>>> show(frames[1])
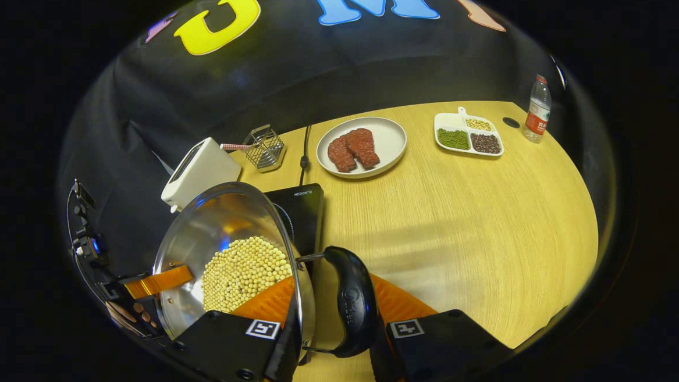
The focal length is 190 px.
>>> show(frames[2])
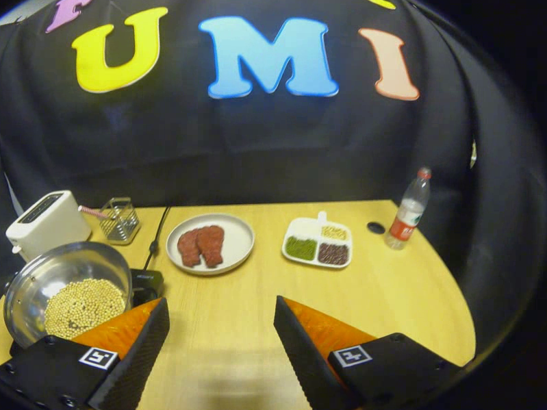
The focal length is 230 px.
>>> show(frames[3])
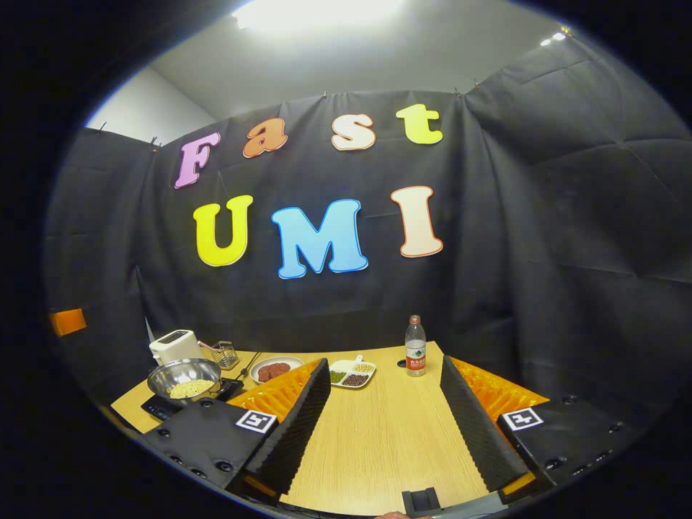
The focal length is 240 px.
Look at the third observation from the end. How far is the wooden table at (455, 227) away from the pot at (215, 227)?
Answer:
About 0.346 meters.
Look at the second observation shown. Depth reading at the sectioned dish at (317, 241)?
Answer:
Around 0.502 meters.
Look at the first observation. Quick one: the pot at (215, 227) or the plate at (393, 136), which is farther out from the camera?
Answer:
I'd go with the plate.
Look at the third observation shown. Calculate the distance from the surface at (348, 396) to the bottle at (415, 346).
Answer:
Estimated: 0.258 meters.
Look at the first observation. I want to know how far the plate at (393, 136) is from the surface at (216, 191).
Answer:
Close to 0.370 meters.
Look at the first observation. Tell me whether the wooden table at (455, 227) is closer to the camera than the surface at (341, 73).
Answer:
yes
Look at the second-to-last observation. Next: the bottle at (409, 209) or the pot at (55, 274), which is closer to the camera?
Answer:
It's the pot.
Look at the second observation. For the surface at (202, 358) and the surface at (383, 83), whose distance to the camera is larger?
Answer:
That would be the surface at (383, 83).
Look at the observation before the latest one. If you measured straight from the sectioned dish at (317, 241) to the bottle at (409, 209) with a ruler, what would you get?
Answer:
I get 0.236 meters.
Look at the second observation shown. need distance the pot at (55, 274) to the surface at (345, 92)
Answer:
Straight line: 0.828 meters.
